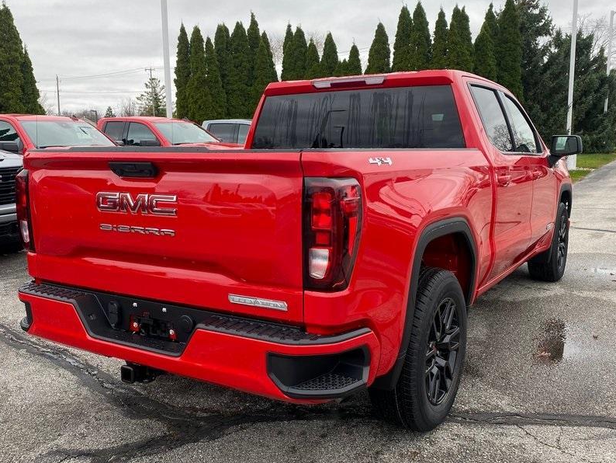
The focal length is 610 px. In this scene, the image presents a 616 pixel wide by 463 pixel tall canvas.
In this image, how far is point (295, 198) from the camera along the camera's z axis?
2.36m

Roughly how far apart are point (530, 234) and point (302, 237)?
316 cm

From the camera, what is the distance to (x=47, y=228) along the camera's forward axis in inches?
123

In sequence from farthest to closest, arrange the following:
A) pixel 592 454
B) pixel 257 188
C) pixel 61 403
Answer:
pixel 61 403, pixel 592 454, pixel 257 188

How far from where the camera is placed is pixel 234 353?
2471mm

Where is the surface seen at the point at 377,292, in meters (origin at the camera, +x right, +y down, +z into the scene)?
(0.29, 0.25, 2.53)

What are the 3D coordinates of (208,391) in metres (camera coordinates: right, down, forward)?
(-0.61, 0.98, 3.70)

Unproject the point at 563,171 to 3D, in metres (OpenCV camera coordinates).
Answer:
(2.58, -0.61, 6.22)

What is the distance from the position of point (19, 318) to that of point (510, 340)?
13.3 ft

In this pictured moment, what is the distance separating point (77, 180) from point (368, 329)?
158cm

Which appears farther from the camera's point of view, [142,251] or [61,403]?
[61,403]

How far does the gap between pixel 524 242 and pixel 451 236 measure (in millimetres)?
1628

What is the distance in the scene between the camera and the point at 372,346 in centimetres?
252

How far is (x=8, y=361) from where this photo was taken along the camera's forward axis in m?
4.23

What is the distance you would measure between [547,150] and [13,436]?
15.9 feet

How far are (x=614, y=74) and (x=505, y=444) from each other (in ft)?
106

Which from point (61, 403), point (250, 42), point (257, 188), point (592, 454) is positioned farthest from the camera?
point (250, 42)

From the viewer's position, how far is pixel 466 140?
3883mm

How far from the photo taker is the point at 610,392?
12.2 ft

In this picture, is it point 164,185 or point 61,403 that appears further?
point 61,403

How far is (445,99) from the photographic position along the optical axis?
3.99m

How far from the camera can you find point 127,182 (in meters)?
2.78
